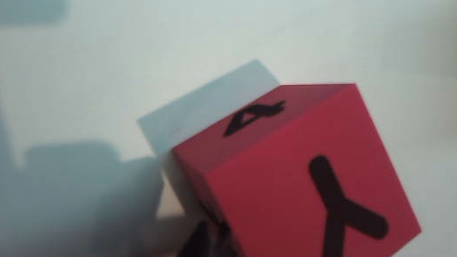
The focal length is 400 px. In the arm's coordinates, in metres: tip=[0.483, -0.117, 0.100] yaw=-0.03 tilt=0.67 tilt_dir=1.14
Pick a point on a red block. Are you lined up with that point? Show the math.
Red block: at (294, 169)
Going straight down, the gripper lands at: (181, 196)
Offset right in the picture: about 0.022 m
Offset up in the picture: about 0.016 m
Picture right, in the arm's axes = (cos(yaw), sin(yaw)) = (cos(-0.03), sin(-0.03)) = (1.000, -0.030)
Picture up, in the arm's axes = (-sin(yaw), cos(yaw)) = (0.030, 1.000)
Move = offset right * picture right + offset up * picture up = 0.022 * (1.000, -0.030) + 0.016 * (0.030, 1.000) = (0.022, 0.015) m
Target = tip + move = (0.483, -0.117) + (0.022, 0.015) = (0.505, -0.102) m
Length of the move = sqrt(0.022^2 + 0.015^2) = 0.027 m
Lined up (within 0.02 m)? 0.027 >= 0.02, so no
